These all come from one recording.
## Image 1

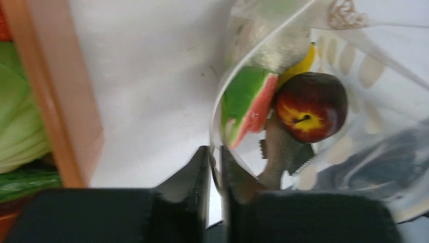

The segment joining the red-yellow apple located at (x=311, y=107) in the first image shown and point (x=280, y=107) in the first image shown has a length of 2.8 centimetres.
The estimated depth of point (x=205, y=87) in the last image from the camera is 29.8 centimetres.
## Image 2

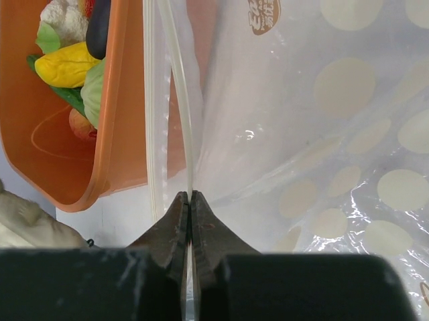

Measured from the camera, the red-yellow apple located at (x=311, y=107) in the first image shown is 19.5 centimetres away.
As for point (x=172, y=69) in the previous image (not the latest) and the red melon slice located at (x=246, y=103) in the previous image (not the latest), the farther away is point (x=172, y=69) in the previous image (not the latest).
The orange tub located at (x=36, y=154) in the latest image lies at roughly 41.4 centimetres from the camera.
